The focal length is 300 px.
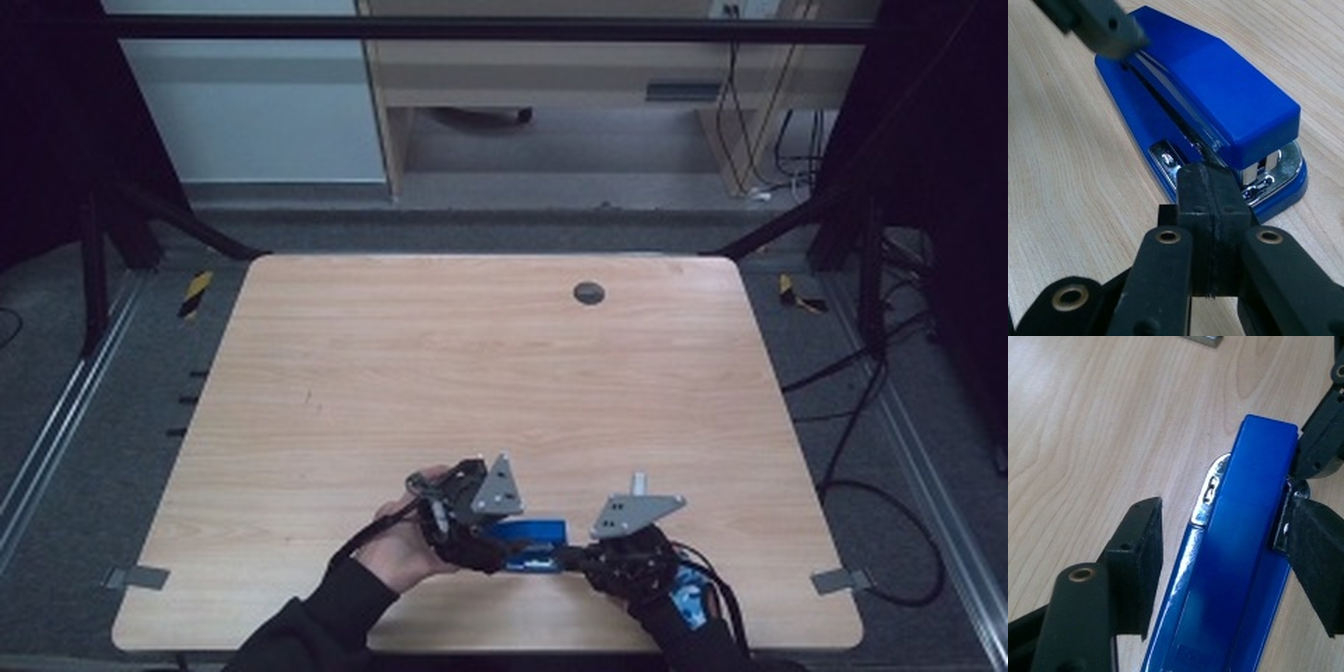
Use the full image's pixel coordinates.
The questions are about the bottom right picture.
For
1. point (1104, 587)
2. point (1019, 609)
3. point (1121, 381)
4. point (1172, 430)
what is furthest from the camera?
point (1121, 381)

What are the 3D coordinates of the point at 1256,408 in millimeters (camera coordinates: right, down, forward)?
(52, -61, 191)

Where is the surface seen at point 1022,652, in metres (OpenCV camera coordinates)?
(-0.031, 0.030, 0.063)

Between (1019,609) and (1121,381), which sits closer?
(1019,609)

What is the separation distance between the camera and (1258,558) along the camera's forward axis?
0.110m

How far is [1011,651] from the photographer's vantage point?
0.063 metres

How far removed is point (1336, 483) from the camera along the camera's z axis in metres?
0.166

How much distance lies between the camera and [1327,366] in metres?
0.193

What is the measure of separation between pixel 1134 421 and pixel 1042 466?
67 millimetres

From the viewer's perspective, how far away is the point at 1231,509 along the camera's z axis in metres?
0.115

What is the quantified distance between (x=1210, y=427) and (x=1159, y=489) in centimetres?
5.1

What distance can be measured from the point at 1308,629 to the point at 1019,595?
0.507 feet

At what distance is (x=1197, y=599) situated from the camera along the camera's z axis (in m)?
0.113

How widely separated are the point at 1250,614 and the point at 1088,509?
0.111 metres

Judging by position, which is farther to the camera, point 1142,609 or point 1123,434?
point 1123,434

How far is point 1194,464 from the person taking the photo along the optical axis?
0.185 m

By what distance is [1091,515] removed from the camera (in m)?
0.184
